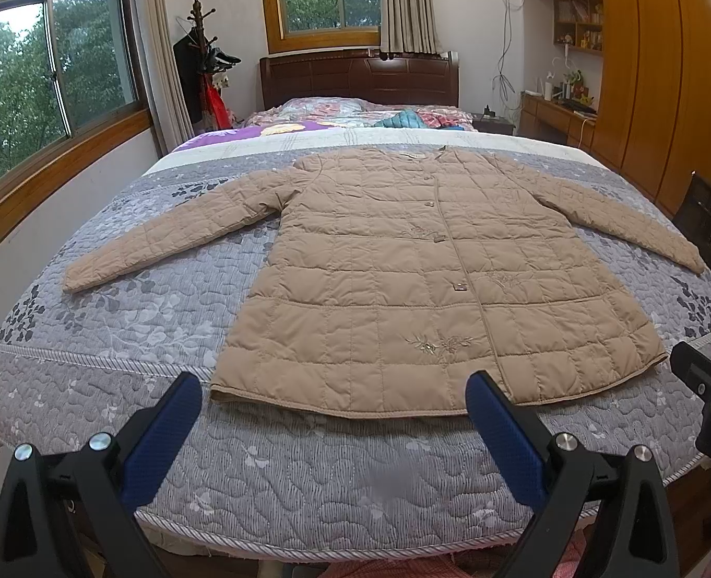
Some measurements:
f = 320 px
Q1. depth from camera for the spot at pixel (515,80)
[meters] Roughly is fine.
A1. 2.4 meters

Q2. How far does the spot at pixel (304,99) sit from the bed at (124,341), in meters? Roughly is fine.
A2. 2.7 meters

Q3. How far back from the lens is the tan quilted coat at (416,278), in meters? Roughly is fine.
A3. 0.3 meters

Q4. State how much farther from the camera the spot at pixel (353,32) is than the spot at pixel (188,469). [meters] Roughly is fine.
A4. 2.0 meters

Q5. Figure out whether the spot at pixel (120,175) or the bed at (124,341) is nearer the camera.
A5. the bed at (124,341)

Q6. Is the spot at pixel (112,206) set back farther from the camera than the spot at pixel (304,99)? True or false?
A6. false

